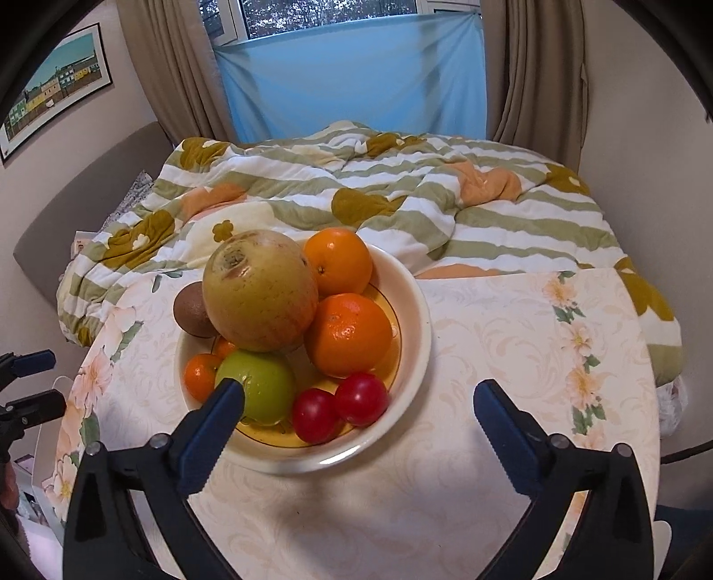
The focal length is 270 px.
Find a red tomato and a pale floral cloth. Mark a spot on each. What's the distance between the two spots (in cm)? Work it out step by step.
Red tomato: pixel (362, 395), depth ≈ 14.8 cm
Pale floral cloth: pixel (427, 504), depth ≈ 13.4 cm
Difference across the image ≈ 8.4 cm
Depth difference = 14.8 − 13.4 = 1.4 cm
Straight-line distance = √(difference across the image² + depth difference²) = √(8.4² + 1.4²) = 8.5 cm
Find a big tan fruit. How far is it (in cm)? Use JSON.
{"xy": [258, 280], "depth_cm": 12.8}
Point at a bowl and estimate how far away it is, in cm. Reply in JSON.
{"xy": [397, 284], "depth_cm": 21.2}
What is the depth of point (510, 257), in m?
0.465
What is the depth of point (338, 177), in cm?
80.9
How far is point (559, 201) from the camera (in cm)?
57.7
